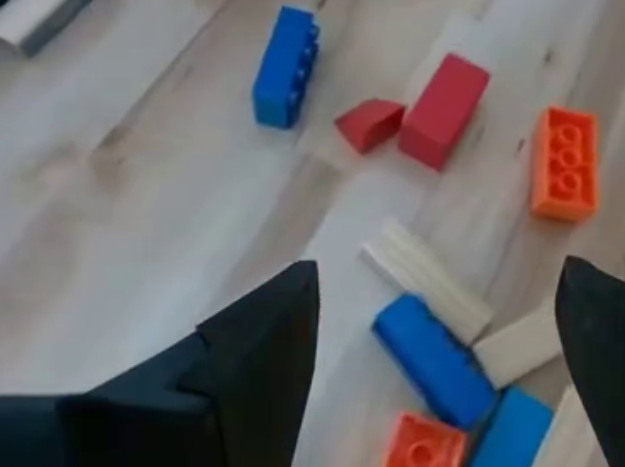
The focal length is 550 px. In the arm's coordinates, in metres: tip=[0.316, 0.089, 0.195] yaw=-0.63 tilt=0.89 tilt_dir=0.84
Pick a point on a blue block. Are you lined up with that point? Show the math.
Blue block: at (287, 65)
Going straight down, the gripper lands at: (361, 423)
Offset right in the picture ≈ -0.049 m
Offset up in the picture ≈ 0.179 m
Picture right, in the arm's axes = (cos(yaw), sin(yaw)) = (cos(-0.63), sin(-0.63)) = (0.808, -0.589)
Picture up, in the arm's axes = (-sin(yaw), cos(yaw)) = (0.589, 0.808)
Move = offset right × picture right + offset up × picture up = -0.049 × (0.808, -0.589) + 0.179 × (0.589, 0.808) = (0.066, 0.173) m
Target = tip + move = (0.316, 0.089) + (0.066, 0.173) = (0.382, 0.262) m
Length of the move = √(0.066² + 0.173²) = 0.185 m
Lined up (within 0.02 m)? 0.185 ≥ 0.02, so no
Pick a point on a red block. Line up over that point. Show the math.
Red block: at (442, 107)
Going straight down, the gripper lands at: (361, 423)
Offset right in the picture ≈ 0.039 m
Offset up in the picture ≈ 0.163 m
Picture right, in the arm's axes = (cos(yaw), sin(yaw)) = (cos(-0.63), sin(-0.63)) = (0.808, -0.589)
Picture up, in the arm's axes = (-sin(yaw), cos(yaw)) = (0.589, 0.808)
Move = offset right × picture right + offset up × picture up = 0.039 × (0.808, -0.589) + 0.163 × (0.589, 0.808) = (0.128, 0.109) m
Target = tip + move = (0.316, 0.089) + (0.128, 0.109) = (0.444, 0.198) m
Length of the move = √(0.128² + 0.109²) = 0.168 m
Lined up already (within 0.02 m)? 0.168 ≥ 0.02, so no
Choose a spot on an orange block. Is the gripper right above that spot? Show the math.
Orange block: at (564, 163)
Going straight down, the gripper lands at: (361, 423)
Offset right in the picture ≈ 0.118 m
Offset up in the picture ≈ 0.144 m
Picture right, in the arm's axes = (cos(yaw), sin(yaw)) = (cos(-0.63), sin(-0.63)) = (0.808, -0.589)
Picture up, in the arm's axes = (-sin(yaw), cos(yaw)) = (0.589, 0.808)
Move = offset right × picture right + offset up × picture up = 0.118 × (0.808, -0.589) + 0.144 × (0.589, 0.808) = (0.180, 0.047) m
Target = tip + move = (0.316, 0.089) + (0.180, 0.047) = (0.496, 0.136) m
Length of the move = √(0.180² + 0.047²) = 0.186 m
Lined up (within 0.02 m)? 0.186 ≥ 0.02, so no
